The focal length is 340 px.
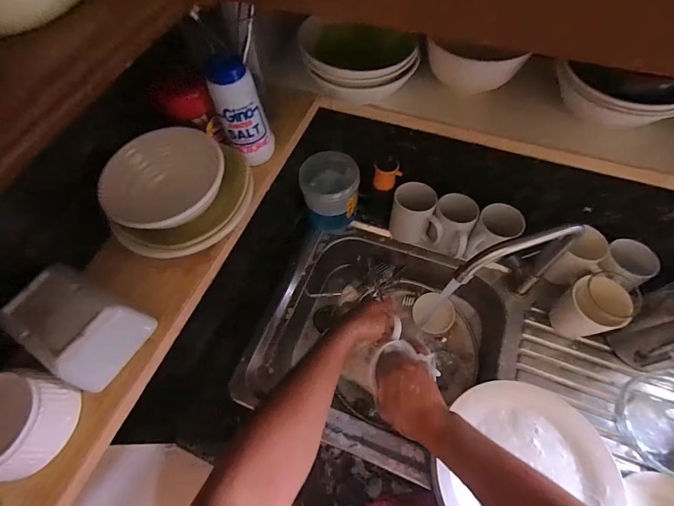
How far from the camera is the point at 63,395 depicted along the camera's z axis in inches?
9.41

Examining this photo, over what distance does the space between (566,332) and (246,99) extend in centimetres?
63.5

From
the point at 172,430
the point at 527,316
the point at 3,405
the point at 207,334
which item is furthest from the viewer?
the point at 527,316

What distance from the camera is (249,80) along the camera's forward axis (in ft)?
0.941

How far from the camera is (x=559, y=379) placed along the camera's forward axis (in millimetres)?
574

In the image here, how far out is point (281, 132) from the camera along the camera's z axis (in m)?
0.367

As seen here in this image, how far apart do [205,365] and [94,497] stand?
0.202 metres

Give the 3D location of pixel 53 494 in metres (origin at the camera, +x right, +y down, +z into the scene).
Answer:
(-0.188, 0.160, 0.224)

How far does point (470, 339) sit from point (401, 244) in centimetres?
23.7

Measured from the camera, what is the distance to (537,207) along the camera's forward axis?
60.7 cm

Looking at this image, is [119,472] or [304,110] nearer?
[304,110]

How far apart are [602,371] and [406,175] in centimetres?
48.1

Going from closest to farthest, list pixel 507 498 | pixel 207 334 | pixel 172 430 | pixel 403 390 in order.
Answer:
pixel 507 498 < pixel 403 390 < pixel 172 430 < pixel 207 334

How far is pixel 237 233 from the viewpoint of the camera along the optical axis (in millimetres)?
328

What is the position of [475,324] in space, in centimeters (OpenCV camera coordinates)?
(29.3, 15.0, 71.4)

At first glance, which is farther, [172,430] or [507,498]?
[172,430]

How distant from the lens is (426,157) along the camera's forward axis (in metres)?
0.619

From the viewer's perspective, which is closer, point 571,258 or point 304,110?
point 304,110

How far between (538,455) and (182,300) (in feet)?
1.743

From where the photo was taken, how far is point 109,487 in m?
0.461

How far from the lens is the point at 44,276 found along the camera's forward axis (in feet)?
0.824

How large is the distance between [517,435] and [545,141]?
1.367 ft

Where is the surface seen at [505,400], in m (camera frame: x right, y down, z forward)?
(0.261, 0.229, 0.523)
